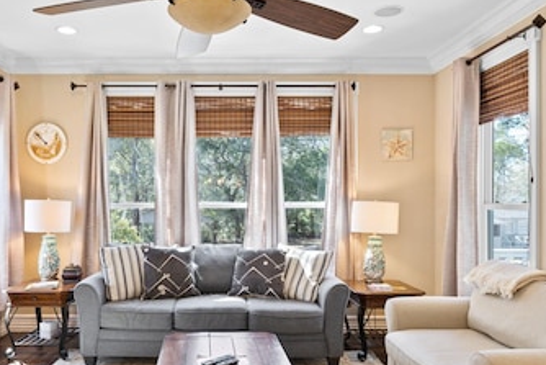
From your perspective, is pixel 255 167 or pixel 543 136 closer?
pixel 543 136

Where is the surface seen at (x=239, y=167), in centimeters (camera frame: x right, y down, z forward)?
(-36, -14, 496)

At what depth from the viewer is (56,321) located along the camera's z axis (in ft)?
14.8

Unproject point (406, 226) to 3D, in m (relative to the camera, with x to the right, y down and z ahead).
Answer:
(1.28, 0.44, 5.02)

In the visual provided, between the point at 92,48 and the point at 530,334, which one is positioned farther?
the point at 92,48

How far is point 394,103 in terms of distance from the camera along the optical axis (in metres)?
5.07

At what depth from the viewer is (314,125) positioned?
499 cm

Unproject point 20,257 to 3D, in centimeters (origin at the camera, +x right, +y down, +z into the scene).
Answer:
(-238, 71, 438)

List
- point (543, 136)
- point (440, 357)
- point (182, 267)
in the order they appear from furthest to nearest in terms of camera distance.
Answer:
point (182, 267), point (543, 136), point (440, 357)

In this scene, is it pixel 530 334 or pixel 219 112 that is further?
pixel 219 112

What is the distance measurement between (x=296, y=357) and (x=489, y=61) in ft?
9.04

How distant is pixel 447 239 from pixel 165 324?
2.42m

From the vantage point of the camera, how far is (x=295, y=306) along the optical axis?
3.86 metres

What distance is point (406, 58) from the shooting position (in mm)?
4984

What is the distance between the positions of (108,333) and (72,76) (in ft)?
8.40

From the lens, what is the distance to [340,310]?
382 cm

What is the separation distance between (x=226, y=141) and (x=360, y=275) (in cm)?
185

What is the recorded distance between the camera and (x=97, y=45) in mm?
4235

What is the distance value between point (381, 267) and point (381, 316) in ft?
2.41

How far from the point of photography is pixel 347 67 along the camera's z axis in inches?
195

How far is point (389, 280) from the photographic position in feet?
16.1

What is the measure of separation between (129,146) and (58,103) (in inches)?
32.1

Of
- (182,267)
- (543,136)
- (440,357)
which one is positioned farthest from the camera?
(182,267)
